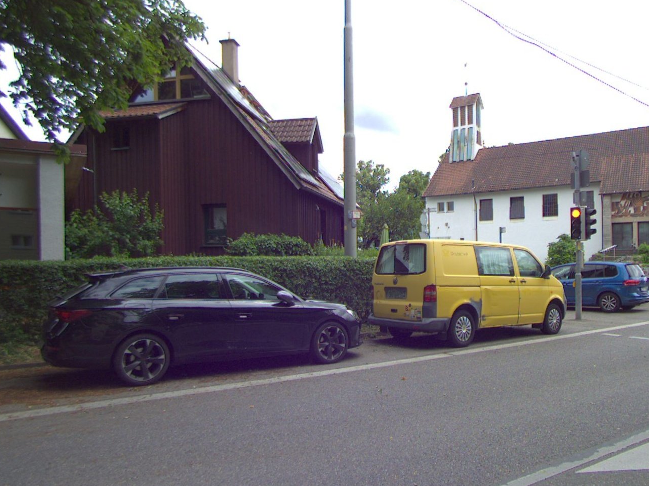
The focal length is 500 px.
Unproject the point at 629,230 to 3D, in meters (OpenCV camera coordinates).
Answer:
(27.25, -1.04, 42.62)

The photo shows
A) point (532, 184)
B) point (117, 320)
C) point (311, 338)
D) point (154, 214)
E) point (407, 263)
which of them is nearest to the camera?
point (117, 320)

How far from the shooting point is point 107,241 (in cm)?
1452

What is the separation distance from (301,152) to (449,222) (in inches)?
1501

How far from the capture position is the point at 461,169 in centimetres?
5576

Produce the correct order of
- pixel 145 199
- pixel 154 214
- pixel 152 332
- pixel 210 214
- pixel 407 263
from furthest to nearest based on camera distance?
pixel 210 214 > pixel 145 199 > pixel 154 214 > pixel 407 263 > pixel 152 332

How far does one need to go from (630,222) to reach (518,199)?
19207 millimetres

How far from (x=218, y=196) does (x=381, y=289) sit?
888 centimetres

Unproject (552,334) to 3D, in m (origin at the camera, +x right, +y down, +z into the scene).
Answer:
(4.73, 1.82, 9.94)

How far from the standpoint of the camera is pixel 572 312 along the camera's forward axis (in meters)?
13.5

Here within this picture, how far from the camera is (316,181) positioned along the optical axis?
1808cm

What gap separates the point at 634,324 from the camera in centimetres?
1125

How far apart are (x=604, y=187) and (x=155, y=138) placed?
41.0 metres

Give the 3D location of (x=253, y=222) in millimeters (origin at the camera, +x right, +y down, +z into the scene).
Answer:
(-2279, -639, 16471)

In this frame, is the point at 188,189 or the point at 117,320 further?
the point at 188,189

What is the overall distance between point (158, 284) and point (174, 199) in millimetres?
10763

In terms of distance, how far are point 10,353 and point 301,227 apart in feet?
32.9

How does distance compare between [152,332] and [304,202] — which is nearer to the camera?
[152,332]

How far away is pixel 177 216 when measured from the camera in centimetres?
1682

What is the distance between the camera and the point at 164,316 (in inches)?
253

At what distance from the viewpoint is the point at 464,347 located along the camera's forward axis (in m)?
8.45

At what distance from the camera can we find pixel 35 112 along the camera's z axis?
25.7ft
